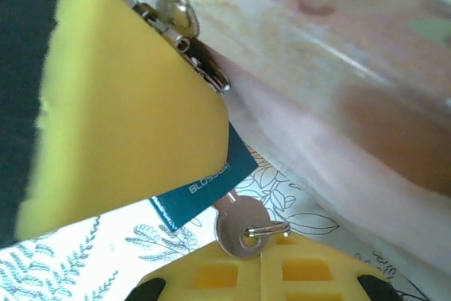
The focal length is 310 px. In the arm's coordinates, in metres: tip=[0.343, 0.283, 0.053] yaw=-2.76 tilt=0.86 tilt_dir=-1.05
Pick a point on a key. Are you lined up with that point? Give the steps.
Key: at (240, 230)
Going straight down, the gripper lands at: (260, 241)
Error right in the picture ≈ -0.001 m
Error up in the picture ≈ 0.001 m
Picture right, in the arm's axes = (cos(yaw), sin(yaw)) = (cos(-2.76), sin(-2.76)) = (-0.928, -0.372)
Picture up, in the arm's axes = (-sin(yaw), cos(yaw)) = (0.372, -0.928)
Move = error right × picture right + error up × picture up = -0.001 × (-0.928, -0.372) + 0.001 × (0.372, -0.928) = (0.001, -0.001) m
Goal = tip + move = (0.343, 0.283) + (0.001, -0.001) = (0.344, 0.282) m
Length of the move = √(0.001² + (-0.001)²) = 0.001 m
Lined up (within 0.02 m)? 0.001 < 0.02, so yes
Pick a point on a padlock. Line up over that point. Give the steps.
Padlock: at (200, 190)
Going straight down, the gripper lands at: (260, 241)
Error right in the picture ≈ -0.007 m
Error up in the picture ≈ 0.008 m
Picture right, in the arm's axes = (cos(yaw), sin(yaw)) = (cos(-2.76), sin(-2.76)) = (-0.928, -0.372)
Picture up, in the arm's axes = (-sin(yaw), cos(yaw)) = (0.372, -0.928)
Move = error right × picture right + error up × picture up = -0.007 × (-0.928, -0.372) + 0.008 × (0.372, -0.928) = (0.009, -0.005) m
Goal = tip + move = (0.343, 0.283) + (0.009, -0.005) = (0.352, 0.278) m
Length of the move = √(0.009² + (-0.005)²) = 0.010 m
Lined up before the move (within 0.02 m)? 0.010 < 0.02, so yes
